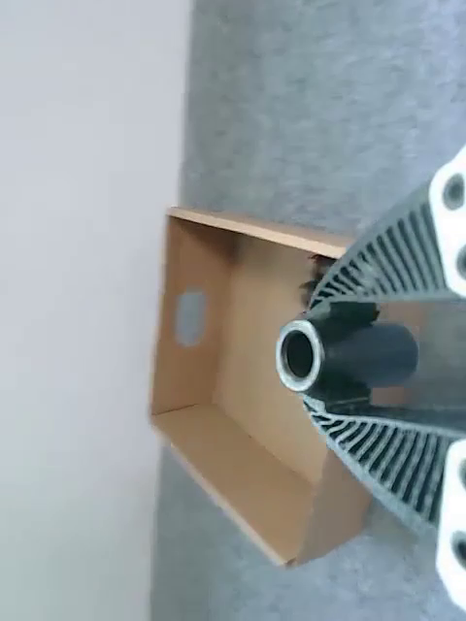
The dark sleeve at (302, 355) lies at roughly 4.9 inches from the camera.
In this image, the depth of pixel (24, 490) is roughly 16.4 inches.
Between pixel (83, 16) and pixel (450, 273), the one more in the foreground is pixel (450, 273).
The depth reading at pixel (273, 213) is 13.2 inches.
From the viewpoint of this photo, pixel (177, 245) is 13.5 inches away.
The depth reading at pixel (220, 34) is 14.8 inches.
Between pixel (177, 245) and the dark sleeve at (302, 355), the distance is 9.3 inches.
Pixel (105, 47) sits 14.6 inches from the camera.
